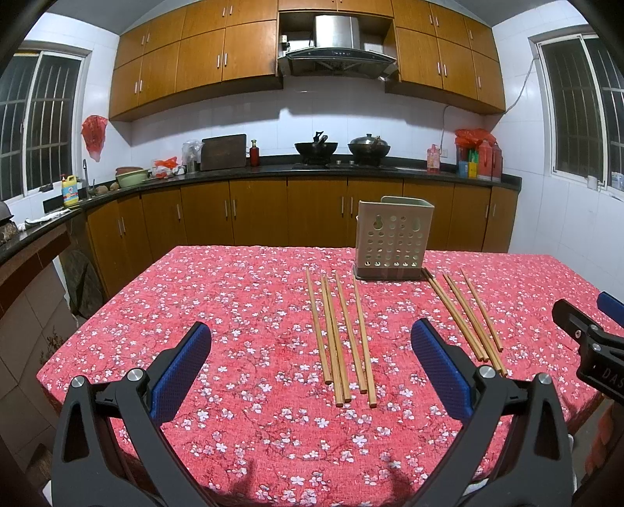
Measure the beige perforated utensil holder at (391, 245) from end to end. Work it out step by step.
Real size ≈ 15.7 cm
Endpoints: (391, 280), (397, 196)
Size in the image = √((397 - 391)² + (280 - 196)²) = 84 px
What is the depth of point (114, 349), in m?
0.226
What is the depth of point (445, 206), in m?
1.514
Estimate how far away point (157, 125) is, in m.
1.747
